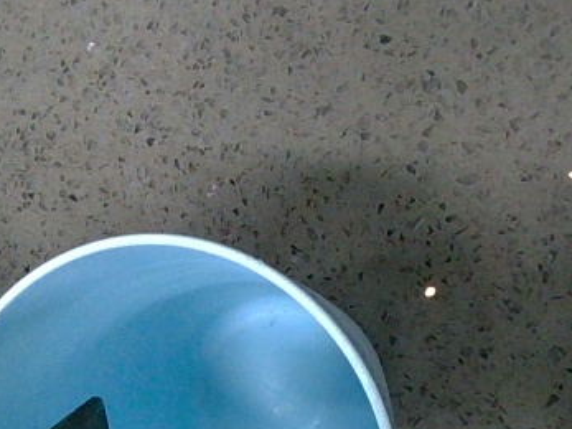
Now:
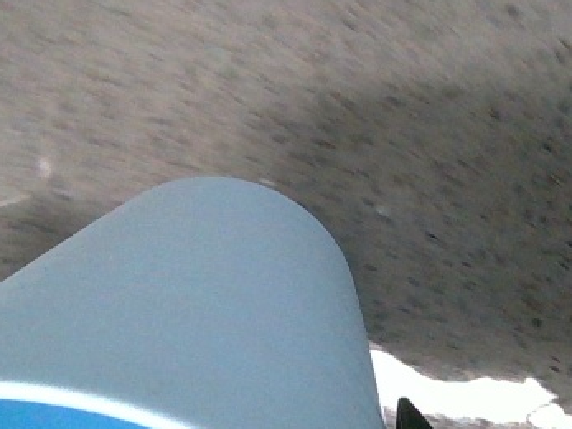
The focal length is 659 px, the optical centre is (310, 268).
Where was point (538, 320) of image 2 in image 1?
[394, 338]
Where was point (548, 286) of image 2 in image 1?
[405, 304]
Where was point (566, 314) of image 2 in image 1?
[420, 332]
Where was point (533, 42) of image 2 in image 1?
[402, 69]
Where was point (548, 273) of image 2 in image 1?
[405, 290]
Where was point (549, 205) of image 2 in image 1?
[410, 224]
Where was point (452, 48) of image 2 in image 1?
[327, 68]
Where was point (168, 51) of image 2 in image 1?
[44, 44]
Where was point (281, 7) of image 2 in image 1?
[164, 12]
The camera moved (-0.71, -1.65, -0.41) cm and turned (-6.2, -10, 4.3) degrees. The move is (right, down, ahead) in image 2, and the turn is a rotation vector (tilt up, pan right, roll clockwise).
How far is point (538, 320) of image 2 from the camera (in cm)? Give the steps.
Match in image 1: (394, 338)
Lens distortion: small
Without the rotation = (394, 338) rotated by (6.2, 10, -4.3) degrees = (517, 257)
Shift in y = 257 − 320 = -63 px
Pixels from centre = 257 − 268 = -11 px
Depth = (focal length × move down − pixels from centre × move ahead) ÷ shift = (659 × (-1.65) − (-11) × (-0.41)) ÷ (-63) = (-1087.35 − 4.51) ÷ (-63) = -1091.86 ÷ (-63) = 17.3 cm
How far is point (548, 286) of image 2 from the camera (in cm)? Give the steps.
Match in image 1: (405, 304)
Lens distortion: small
Without the rotation = (405, 304) rotated by (6.2, 10, -4.3) degrees = (527, 221)
Shift in y = 221 − 286 = -65 px
Pixels from centre = 221 − 268 = -47 px
Depth = (focal length × move down − pixels from centre × move ahead) ÷ shift = (659 × (-1.65) − (-47) × (-0.41)) ÷ (-65) = (-1087.35 − 19.27) ÷ (-65) = -1106.62 ÷ (-65) = 17.0 cm
